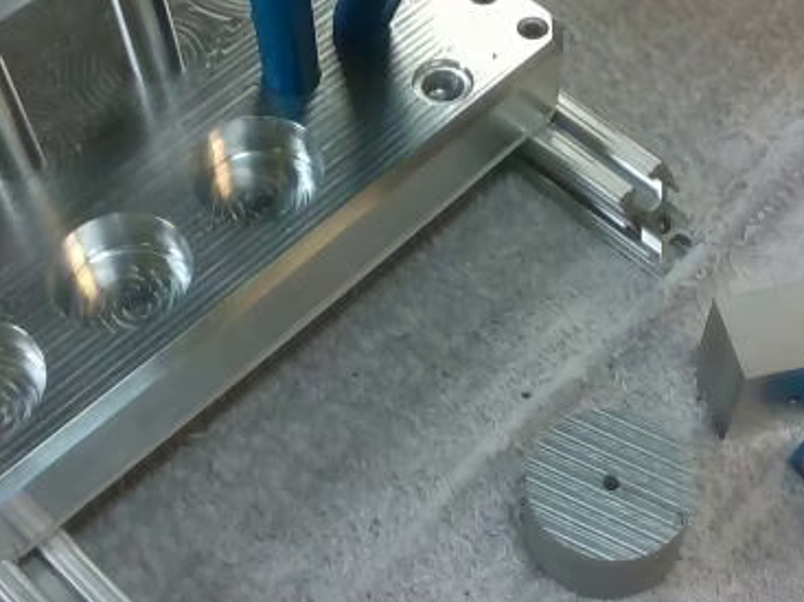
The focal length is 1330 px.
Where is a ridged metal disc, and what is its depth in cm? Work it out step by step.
Position in the image: (610, 506)
Endpoints: (573, 589), (634, 420)
Size in the image = √((634 - 573)² + (589 - 420)²) = 180 px
Physical size ≈ 5.3 cm
Distance from the camera = focal length · physical size / size in the image = 1330 · 5.3 / 180 = 39.2 cm
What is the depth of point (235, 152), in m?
0.409
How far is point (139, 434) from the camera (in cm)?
38.4
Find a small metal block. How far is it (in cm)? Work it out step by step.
Position in the image: (780, 344)
Endpoints: (761, 291), (790, 401)
Size in the image = √((790 - 761)² + (401 - 291)²) = 114 px
Physical size ≈ 3.5 cm
Distance from the camera = focal length · physical size / size in the image = 1330 · 3.5 / 114 = 40.8 cm
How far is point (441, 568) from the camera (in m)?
0.401
